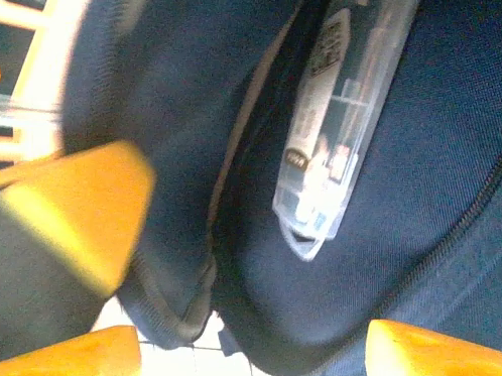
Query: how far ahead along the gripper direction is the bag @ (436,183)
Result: approximately 2.3 in
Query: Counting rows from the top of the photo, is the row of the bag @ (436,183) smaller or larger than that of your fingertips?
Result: smaller
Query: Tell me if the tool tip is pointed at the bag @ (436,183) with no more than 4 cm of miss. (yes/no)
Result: no
